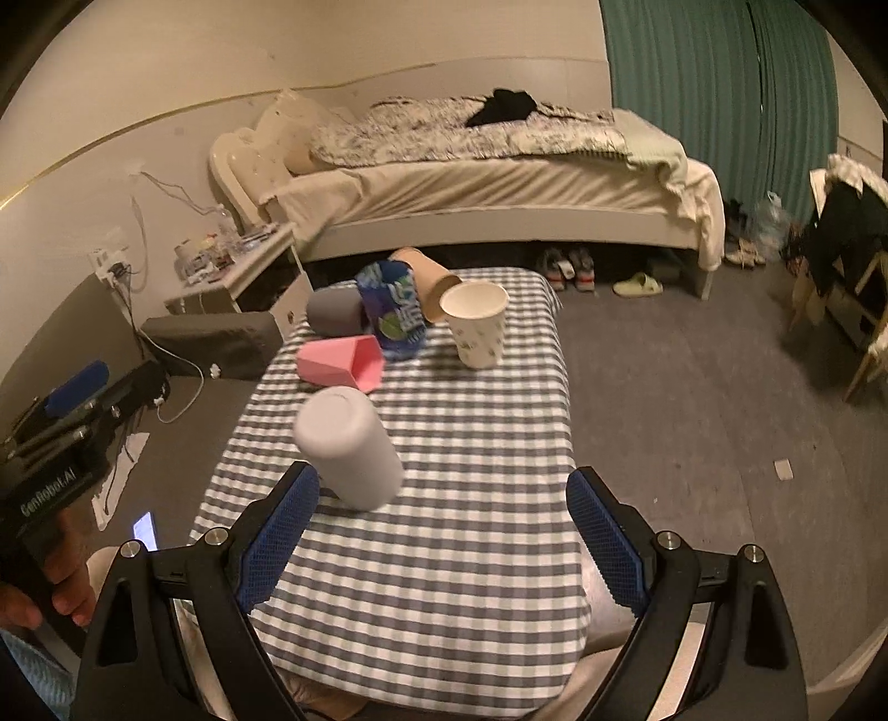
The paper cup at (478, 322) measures 5.9cm across.
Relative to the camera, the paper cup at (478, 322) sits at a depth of 34.1cm.
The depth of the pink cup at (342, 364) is 35.3cm.
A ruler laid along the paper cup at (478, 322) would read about 10.1cm.
